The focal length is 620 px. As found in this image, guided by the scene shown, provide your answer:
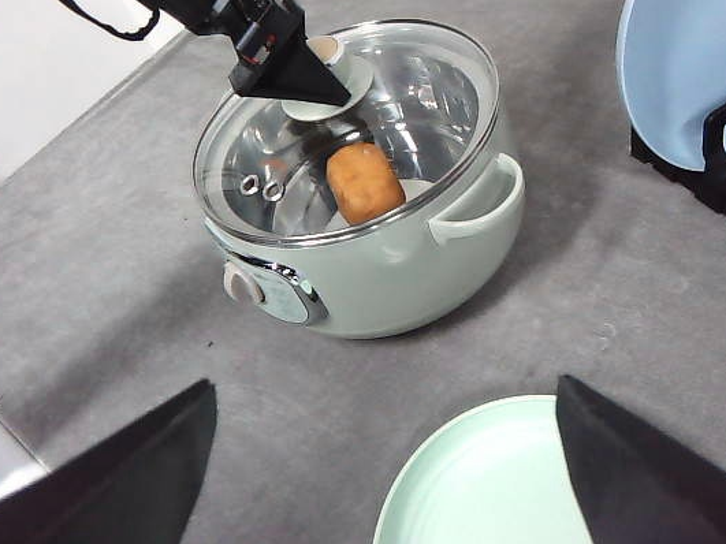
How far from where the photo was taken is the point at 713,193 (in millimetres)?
460

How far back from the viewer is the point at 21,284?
691 millimetres

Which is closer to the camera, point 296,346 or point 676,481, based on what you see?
point 676,481

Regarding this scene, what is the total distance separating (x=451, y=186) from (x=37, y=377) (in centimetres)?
44.1

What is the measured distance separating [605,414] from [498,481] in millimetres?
308

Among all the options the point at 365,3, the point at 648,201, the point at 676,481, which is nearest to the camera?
the point at 676,481

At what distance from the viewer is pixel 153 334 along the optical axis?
1.907 feet

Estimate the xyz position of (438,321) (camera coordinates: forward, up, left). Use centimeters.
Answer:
(48.7, -3.9, -5.9)

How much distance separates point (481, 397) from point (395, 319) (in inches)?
3.22

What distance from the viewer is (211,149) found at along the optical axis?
49.4 centimetres

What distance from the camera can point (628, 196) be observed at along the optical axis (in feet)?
1.646

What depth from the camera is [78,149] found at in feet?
2.734

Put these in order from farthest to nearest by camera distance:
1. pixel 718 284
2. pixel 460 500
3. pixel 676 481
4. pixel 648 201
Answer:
pixel 648 201 > pixel 718 284 > pixel 460 500 > pixel 676 481

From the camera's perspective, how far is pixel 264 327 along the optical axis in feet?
1.780

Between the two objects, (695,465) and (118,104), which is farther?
(118,104)

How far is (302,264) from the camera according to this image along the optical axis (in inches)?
15.95

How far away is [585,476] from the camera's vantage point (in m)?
0.110

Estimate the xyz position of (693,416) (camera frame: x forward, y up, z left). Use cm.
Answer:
(38.6, -9.0, -20.7)

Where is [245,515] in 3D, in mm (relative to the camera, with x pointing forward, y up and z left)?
(445, -171, 82)

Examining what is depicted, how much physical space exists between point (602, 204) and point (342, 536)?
0.325m

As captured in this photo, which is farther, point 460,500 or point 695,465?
point 460,500

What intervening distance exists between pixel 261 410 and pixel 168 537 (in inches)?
15.52

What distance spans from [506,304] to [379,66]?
22.4cm
